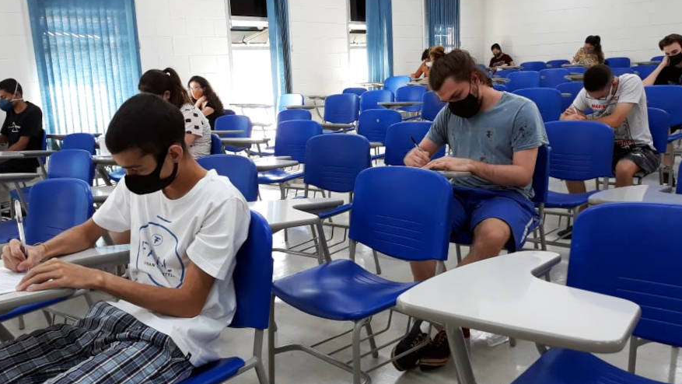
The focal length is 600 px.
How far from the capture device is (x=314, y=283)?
81.5 inches

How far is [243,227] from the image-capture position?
1470 millimetres

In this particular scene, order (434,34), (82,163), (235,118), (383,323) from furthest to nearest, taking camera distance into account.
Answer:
1. (434,34)
2. (235,118)
3. (82,163)
4. (383,323)

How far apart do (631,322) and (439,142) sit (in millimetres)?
1740

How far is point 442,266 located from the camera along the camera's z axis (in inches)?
80.2

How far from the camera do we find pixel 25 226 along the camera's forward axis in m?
2.50

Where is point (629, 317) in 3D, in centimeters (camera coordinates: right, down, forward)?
(52, 23, 109)

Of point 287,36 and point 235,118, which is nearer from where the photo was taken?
point 235,118

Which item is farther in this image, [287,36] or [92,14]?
[287,36]

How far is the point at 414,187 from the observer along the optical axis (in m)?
2.11

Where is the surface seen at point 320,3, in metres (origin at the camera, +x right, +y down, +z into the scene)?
(-0.30, -2.75, 8.69)

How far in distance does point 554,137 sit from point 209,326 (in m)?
2.42

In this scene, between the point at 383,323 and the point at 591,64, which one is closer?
the point at 383,323

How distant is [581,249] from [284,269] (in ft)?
7.66

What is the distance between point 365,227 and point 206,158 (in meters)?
0.94

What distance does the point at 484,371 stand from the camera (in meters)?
2.25

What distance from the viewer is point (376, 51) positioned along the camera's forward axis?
953cm

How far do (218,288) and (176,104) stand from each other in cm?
228

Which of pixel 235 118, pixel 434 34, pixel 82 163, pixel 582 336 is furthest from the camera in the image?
pixel 434 34

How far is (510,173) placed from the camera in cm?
236

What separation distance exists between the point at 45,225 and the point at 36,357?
103 centimetres

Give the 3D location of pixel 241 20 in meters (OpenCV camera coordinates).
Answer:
(-1.32, -2.27, 7.88)

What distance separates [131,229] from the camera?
1.64 m
